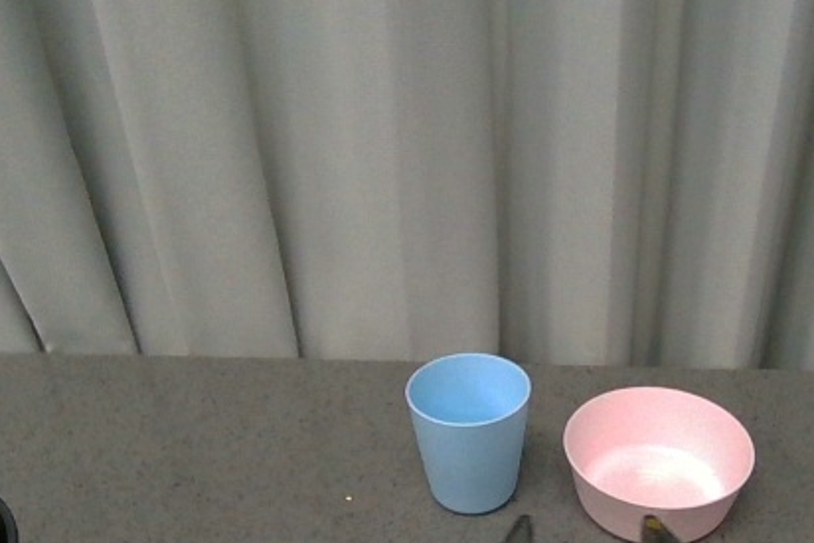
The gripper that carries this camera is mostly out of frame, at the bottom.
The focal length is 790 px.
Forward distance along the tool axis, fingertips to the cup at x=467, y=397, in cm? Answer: About 37 centimetres along the axis.
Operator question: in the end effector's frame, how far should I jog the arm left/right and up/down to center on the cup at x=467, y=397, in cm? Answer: You'd move 3 centimetres to the left and 22 centimetres down.
